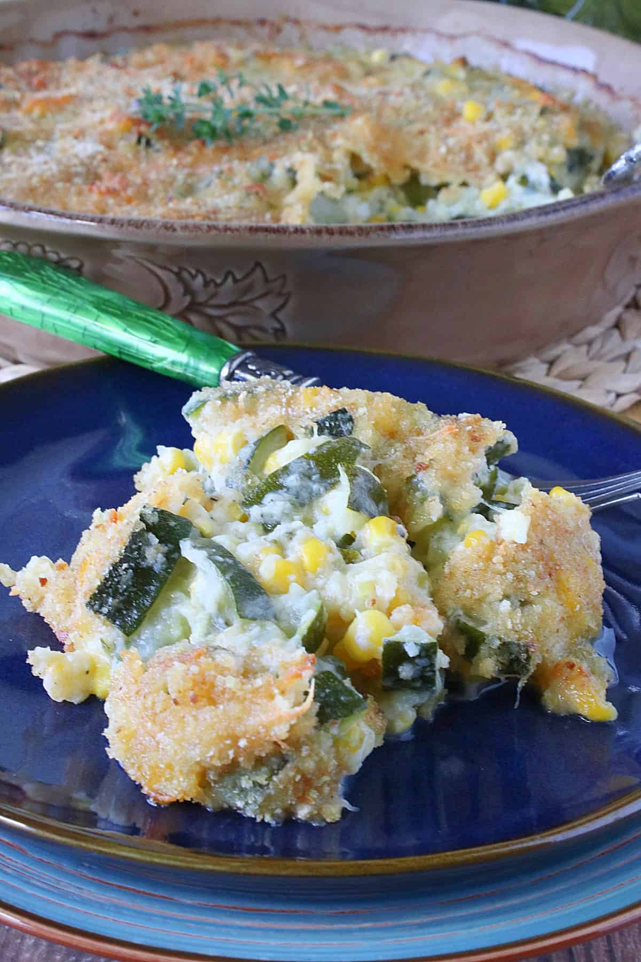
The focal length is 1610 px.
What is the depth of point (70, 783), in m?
0.34
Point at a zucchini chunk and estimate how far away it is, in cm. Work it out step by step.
Position in the image: (309, 472)
Endpoints: (242, 505), (365, 444)
Size in pixels = √((365 − 242)² + (505 − 444)²) = 137 px
Actual size ≈ 3.2 cm
Depth = focal length × actual size ÷ size in pixels = 1610 × 3.2 ÷ 137 = 37.6 cm
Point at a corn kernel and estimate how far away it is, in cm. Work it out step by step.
Position in the image: (364, 638)
Endpoints: (344, 661), (384, 615)
Size in pixels = √((384 − 344)² + (661 − 615)²) = 61 px
Actual size ≈ 1.3 cm
Depth = focal length × actual size ÷ size in pixels = 1610 × 1.3 ÷ 61 = 34.3 cm
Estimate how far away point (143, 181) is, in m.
0.59
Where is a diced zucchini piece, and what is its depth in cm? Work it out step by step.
Position in the image: (140, 568)
Endpoints: (110, 621), (172, 514)
Size in pixels = √((172 − 110)² + (621 − 514)²) = 124 px
Actual size ≈ 2.7 cm
Depth = focal length × actual size ÷ size in pixels = 1610 × 2.7 ÷ 124 = 35.1 cm
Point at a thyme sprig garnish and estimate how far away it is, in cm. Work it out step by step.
Position in the image: (227, 113)
Endpoints: (138, 109), (350, 107)
Size in pixels = √((350 − 138)² + (109 − 107)²) = 212 px
Actual size ≈ 8.5 cm
Depth = focal length × actual size ÷ size in pixels = 1610 × 8.5 ÷ 212 = 64.6 cm
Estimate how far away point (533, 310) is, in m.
0.55
